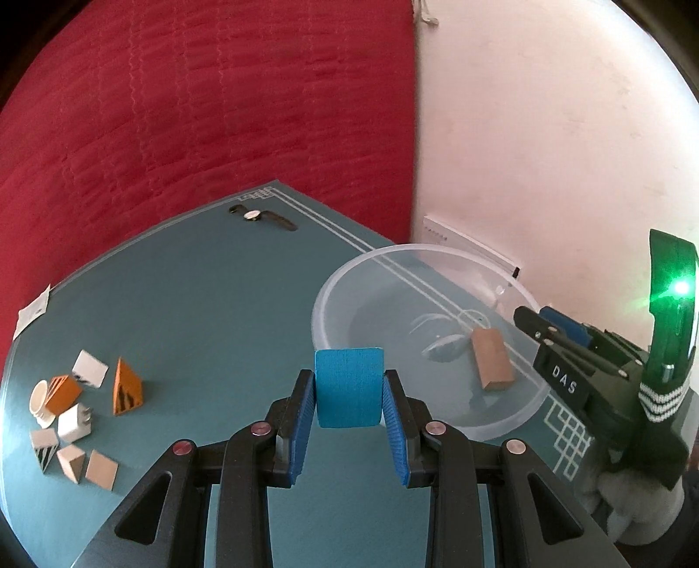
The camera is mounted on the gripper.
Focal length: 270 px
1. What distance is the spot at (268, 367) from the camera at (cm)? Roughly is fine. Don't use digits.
Twenty-two centimetres.
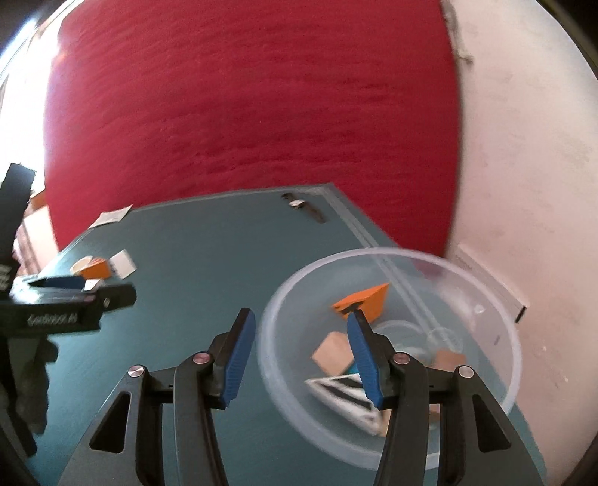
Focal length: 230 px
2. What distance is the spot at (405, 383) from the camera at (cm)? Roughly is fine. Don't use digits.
Six centimetres.
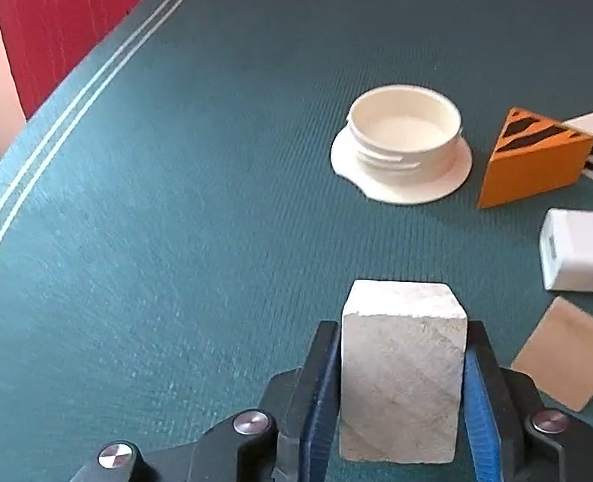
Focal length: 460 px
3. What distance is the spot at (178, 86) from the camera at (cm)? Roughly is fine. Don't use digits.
Twenty-seven centimetres.
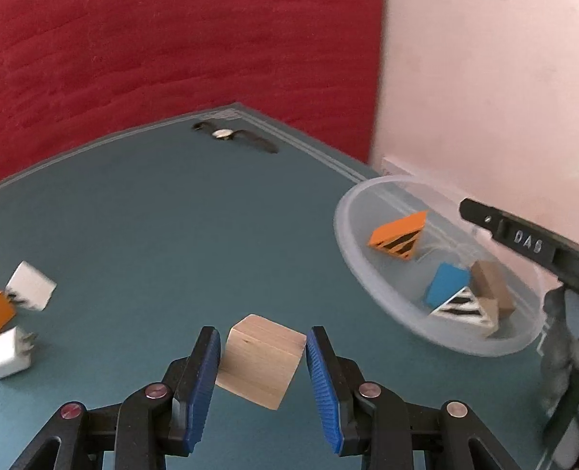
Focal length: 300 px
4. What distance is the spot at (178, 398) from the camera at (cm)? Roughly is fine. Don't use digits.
Six centimetres.
